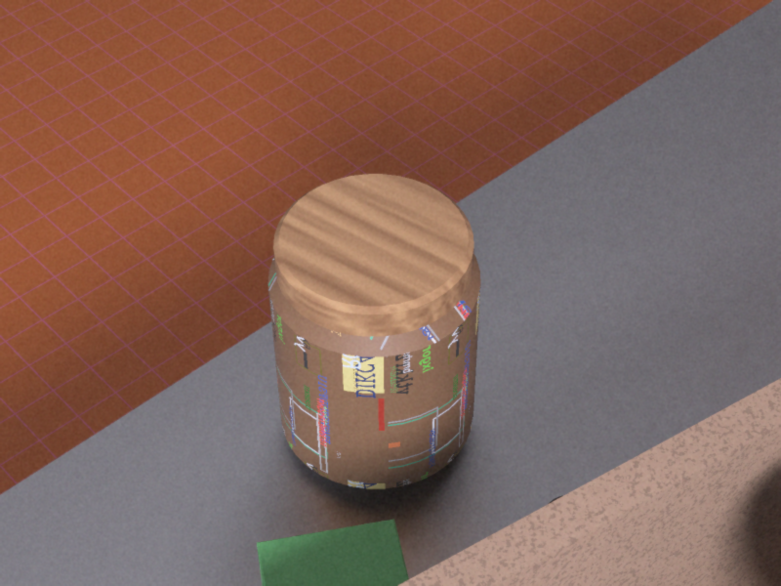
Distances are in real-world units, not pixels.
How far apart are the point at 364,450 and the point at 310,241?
83mm

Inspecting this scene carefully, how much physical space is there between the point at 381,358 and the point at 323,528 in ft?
0.278

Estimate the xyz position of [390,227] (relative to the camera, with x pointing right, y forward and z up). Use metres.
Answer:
(0.000, 0.514, 0.023)

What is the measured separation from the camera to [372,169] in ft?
5.386

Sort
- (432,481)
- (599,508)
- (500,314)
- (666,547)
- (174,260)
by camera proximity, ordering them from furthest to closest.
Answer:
1. (174,260)
2. (500,314)
3. (432,481)
4. (666,547)
5. (599,508)

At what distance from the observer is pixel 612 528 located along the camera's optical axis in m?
0.410

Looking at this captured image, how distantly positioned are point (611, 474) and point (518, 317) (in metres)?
0.209

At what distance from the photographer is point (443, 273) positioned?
49.8cm

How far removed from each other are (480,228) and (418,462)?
14.9 cm

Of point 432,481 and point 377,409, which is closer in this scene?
point 377,409

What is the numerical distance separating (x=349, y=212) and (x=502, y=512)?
0.130 meters

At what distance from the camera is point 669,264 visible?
643 mm

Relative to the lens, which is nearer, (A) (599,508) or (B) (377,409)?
(A) (599,508)

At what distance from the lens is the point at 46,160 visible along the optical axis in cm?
165.5

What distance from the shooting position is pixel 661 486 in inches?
16.28

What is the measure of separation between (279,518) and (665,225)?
23.0cm

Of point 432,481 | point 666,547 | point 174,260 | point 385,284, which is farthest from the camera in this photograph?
point 174,260

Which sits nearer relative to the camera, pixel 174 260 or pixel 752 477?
pixel 752 477

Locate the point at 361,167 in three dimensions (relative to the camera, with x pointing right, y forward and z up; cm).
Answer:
(-3.2, 164.4, 14.1)

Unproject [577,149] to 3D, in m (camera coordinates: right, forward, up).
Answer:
(0.089, 0.697, 0.068)

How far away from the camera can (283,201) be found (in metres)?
1.606

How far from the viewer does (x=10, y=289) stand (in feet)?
4.973

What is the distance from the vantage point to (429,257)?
50.3cm
